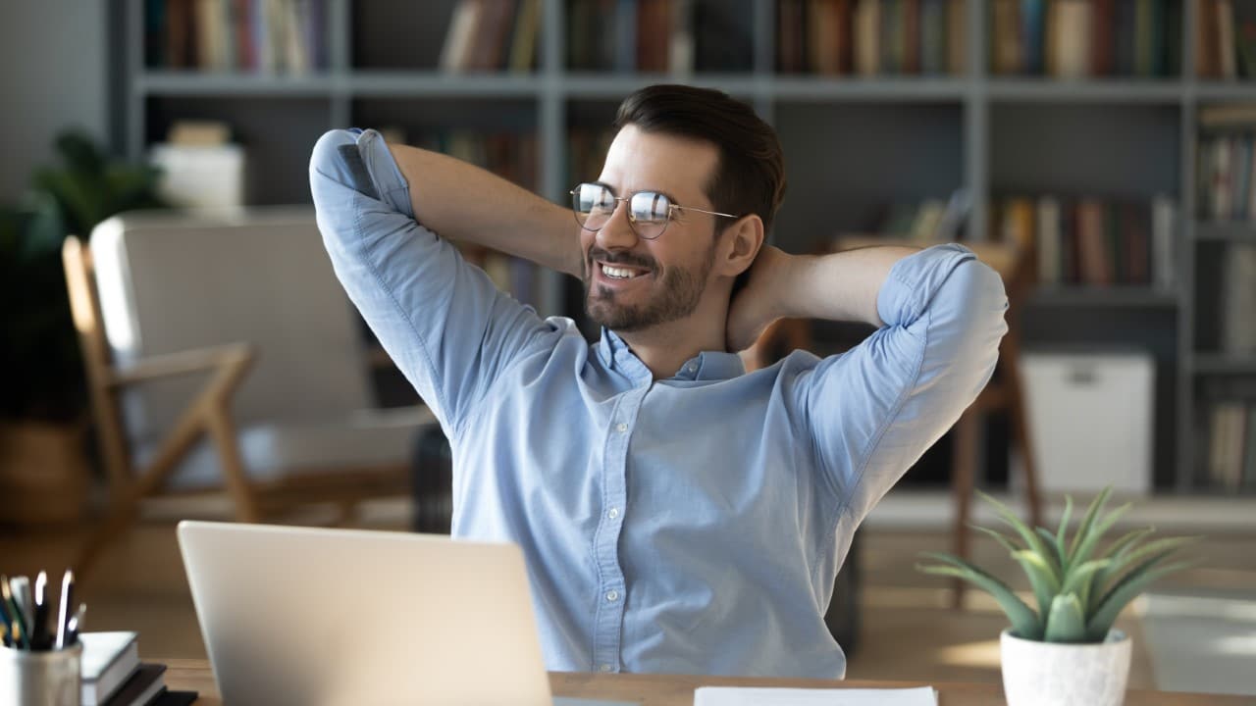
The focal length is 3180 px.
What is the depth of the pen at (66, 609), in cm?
304.7
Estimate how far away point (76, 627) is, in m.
3.047
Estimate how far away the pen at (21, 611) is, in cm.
303.7
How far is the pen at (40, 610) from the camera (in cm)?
302.2
